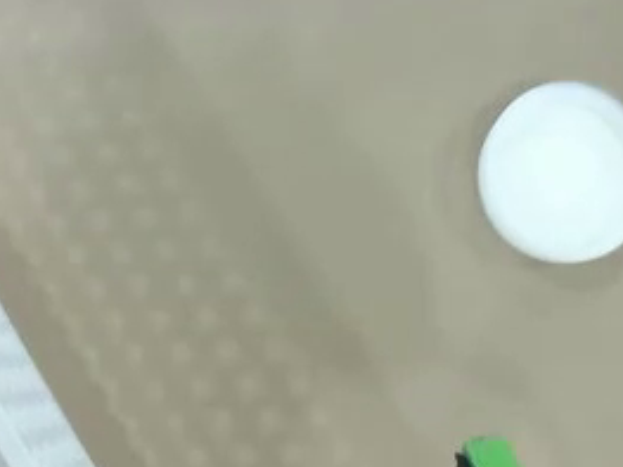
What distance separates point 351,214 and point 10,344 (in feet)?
0.365

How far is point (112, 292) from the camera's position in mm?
259

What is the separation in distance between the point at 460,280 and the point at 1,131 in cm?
15.4

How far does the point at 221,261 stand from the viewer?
26.0cm

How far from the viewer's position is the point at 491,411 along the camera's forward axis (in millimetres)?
255

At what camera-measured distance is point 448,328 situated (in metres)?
0.258

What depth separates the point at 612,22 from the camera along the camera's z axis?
0.889 feet

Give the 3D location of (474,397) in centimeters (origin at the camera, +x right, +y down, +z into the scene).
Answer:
(5.0, 5.0, 25.6)

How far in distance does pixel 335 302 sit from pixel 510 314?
54 mm

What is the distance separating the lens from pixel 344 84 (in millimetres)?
267

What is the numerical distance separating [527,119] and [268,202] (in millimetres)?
84

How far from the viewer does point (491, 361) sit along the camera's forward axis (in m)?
0.257

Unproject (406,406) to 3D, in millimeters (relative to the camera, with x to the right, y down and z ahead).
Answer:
(29, 52, 255)

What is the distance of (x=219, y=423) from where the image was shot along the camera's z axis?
254 mm

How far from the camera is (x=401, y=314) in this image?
25.9 cm

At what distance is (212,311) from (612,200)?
0.421 ft

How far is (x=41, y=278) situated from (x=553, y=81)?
0.175 metres

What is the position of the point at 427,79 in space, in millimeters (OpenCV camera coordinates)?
(37, -49, 268)
